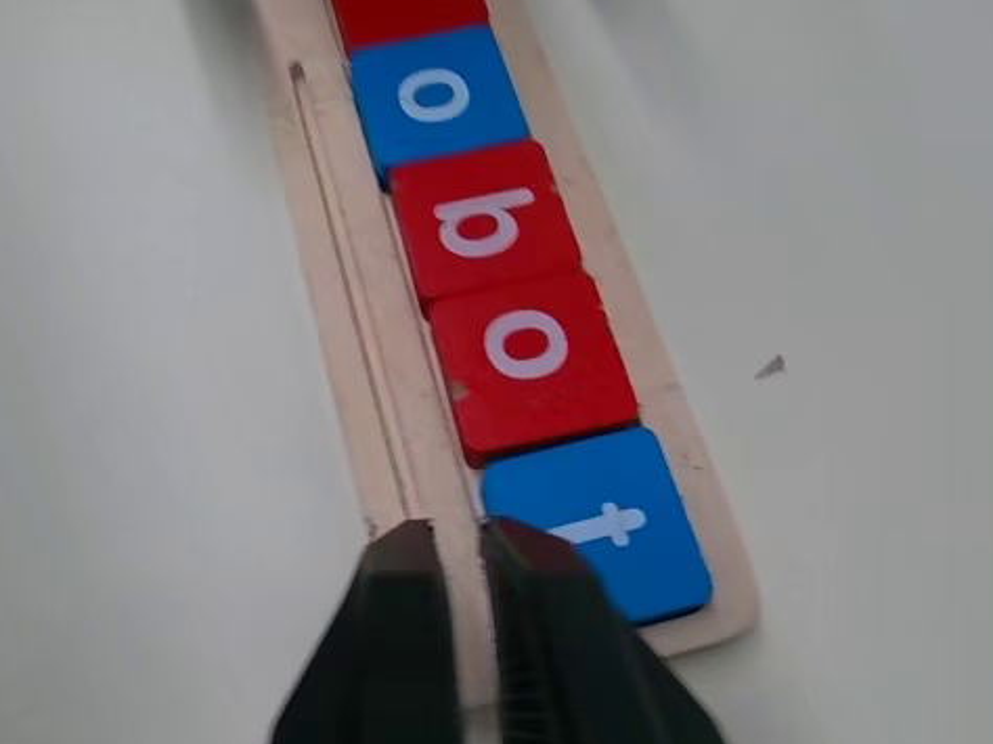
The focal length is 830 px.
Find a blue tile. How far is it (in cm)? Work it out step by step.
Location: (438, 97)
Edges: (362, 120), (508, 74)
Size in pixels = sqrt((508 - 362)^2 + (120 - 74)^2) = 153 px
Physical size: about 2.8 cm
Depth = focal length * physical size / size in pixels = 830 * 2.8 / 153 = 15.2 cm
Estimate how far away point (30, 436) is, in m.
0.15
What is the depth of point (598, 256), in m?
0.14
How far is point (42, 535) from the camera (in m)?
0.14
